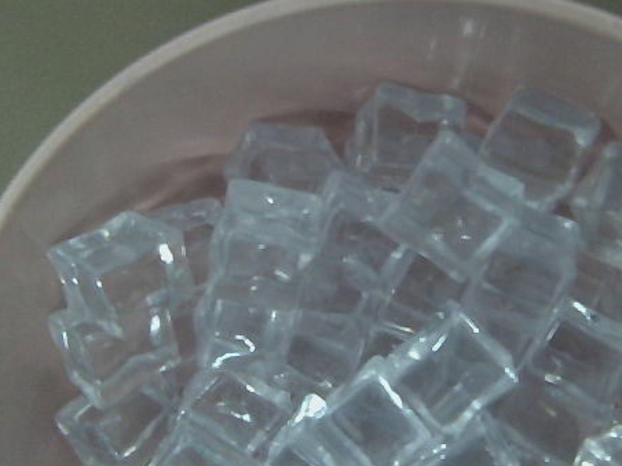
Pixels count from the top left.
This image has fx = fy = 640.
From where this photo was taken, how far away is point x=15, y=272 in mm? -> Around 152 millimetres.
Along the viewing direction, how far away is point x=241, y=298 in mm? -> 165 millimetres or so.
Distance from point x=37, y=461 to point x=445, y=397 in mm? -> It comes to 104 millimetres.
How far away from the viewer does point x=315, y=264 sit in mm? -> Its depth is about 161 millimetres.
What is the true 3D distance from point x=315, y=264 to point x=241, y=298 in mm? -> My estimate is 21 millimetres.
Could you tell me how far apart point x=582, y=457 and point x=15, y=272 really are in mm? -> roughly 141 millimetres
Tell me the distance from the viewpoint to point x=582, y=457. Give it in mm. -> The camera is 152 millimetres from point x=582, y=457.
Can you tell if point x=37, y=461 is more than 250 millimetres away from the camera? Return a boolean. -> False
